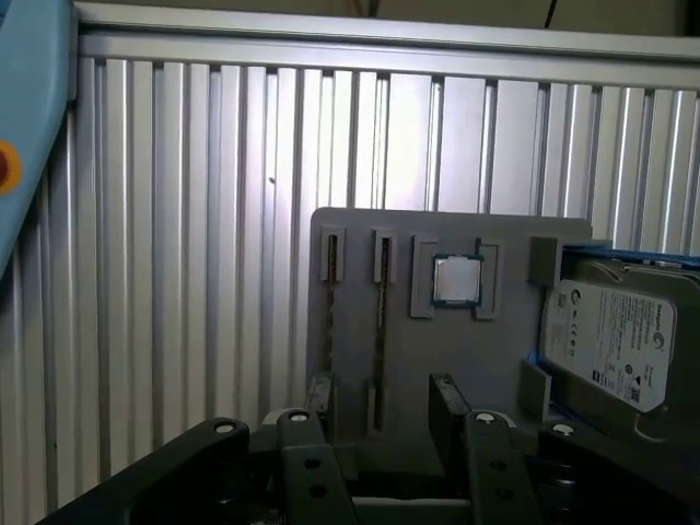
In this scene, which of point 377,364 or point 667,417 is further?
point 377,364

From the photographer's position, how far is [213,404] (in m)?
0.324

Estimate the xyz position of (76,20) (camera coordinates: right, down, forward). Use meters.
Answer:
(-0.183, -0.164, 0.284)

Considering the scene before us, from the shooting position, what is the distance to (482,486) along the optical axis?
8.0 cm

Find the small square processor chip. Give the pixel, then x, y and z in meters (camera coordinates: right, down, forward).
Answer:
(456,279), at (0.074, 0.008, 0.303)

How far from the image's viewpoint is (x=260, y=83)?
0.305 metres

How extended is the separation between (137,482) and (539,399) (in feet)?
0.907

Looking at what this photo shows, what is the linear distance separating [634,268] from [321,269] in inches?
7.16

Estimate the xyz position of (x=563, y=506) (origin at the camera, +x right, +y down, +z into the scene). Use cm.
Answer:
(5.2, 5.8, 10.4)

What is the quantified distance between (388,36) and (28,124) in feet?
0.801

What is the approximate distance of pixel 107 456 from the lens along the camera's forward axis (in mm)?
326

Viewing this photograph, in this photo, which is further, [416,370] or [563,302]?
[416,370]

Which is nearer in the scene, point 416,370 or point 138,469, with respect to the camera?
point 138,469

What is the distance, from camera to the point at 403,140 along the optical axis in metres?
0.312

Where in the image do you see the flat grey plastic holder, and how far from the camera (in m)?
[420,351], 0.318 m

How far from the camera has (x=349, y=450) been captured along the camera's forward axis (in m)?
0.321

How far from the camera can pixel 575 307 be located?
0.894ft

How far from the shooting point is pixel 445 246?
1.014 ft

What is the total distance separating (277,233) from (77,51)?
0.590 ft
